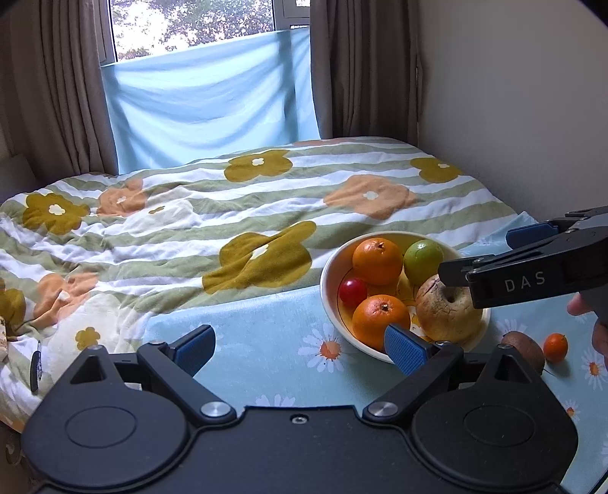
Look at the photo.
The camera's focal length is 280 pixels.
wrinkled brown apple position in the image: 443,310
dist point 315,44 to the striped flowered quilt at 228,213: 37.3 in
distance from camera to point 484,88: 31.3 in
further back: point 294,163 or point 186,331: point 294,163
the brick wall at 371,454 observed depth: not visible
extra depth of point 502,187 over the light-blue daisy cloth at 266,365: 24.6 in
